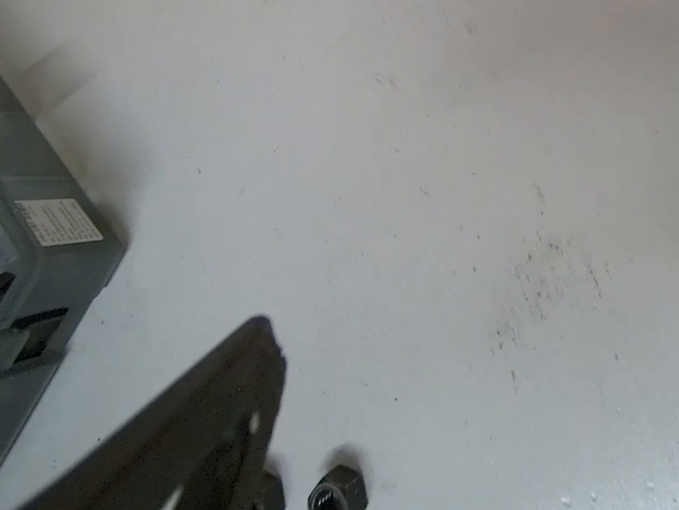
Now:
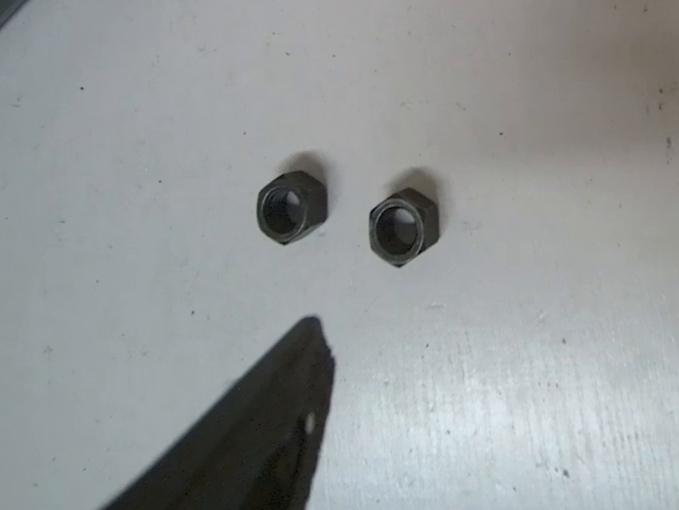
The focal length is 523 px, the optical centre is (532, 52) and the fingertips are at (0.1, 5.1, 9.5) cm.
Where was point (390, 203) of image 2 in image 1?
[322, 487]
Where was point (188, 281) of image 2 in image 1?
out of view
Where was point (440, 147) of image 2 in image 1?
[356, 422]
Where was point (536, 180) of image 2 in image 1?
[428, 433]
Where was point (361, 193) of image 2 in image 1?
[305, 478]
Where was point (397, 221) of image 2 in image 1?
[334, 501]
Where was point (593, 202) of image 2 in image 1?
[471, 442]
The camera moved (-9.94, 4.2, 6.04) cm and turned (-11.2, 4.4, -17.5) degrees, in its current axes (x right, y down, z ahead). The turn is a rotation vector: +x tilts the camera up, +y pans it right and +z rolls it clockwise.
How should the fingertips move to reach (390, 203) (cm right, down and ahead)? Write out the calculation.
In image 1: (322, 487)
Lens distortion: small
With the camera's turn undone = (322, 487) rotated by (11.2, -4.4, 17.5) degrees = (203, 273)
Disparity in x = 203 − 390 = -187 px
Pixels from centre = 203 − 532 = -329 px
Depth = (focal length × move right − pixels from centre × move ahead) / disparity = (523 × (-9.94) − (-329) × 6.04) / (-187) = (-5198.62 − (-1987.16)) / (-187) = -3211.46 / (-187) = 17.2 cm
Right of the camera ≈ -4.7 cm
Down from the camera ≈ 4.6 cm
Offset = (right, down, depth) − fingertips = (-4.7, 4.6, 17.2) − (0.1, 5.1, 9.5) = (-4.8, -0.5, 7.7) cm
Between the fingers? no
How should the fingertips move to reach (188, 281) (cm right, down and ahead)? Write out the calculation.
In image 1: out of view, so can't triangulate
Depth ≈ 20.1 cm
Right of the camera ≈ -13.3 cm
Down from the camera ≈ 8.2 cm
Offset = (right, down, depth) − fingertips = (-13.3, 8.2, 20.1) − (0.1, 5.1, 9.5) = (-13.4, 3.1, 10.6) cm
Between the fingers? no
